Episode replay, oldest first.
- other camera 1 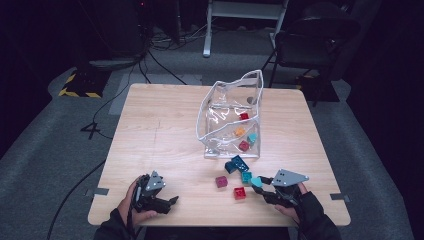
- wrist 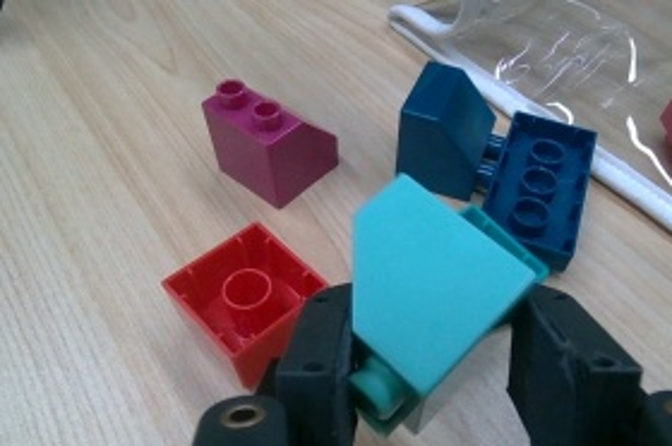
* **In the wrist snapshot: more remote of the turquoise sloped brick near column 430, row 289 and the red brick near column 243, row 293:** The red brick
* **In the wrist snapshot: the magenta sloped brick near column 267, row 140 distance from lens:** 161 mm
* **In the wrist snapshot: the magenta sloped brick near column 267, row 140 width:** 44 mm
